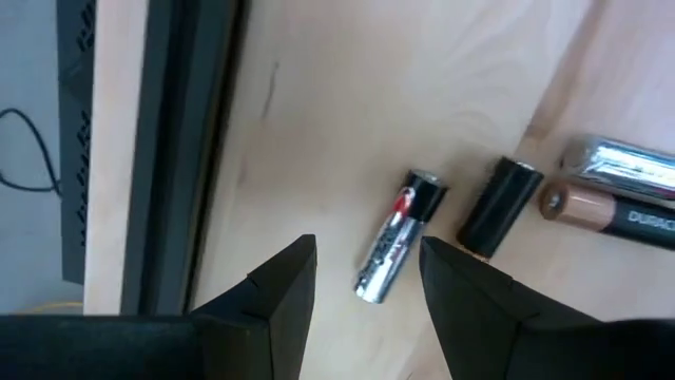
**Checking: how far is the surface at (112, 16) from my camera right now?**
3.7 inches

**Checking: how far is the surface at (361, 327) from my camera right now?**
5.5 inches

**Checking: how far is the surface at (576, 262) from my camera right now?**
5.0 inches

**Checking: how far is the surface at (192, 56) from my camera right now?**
3.5 inches

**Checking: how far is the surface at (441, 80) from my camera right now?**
4.1 inches

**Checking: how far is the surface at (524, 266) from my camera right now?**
5.0 inches

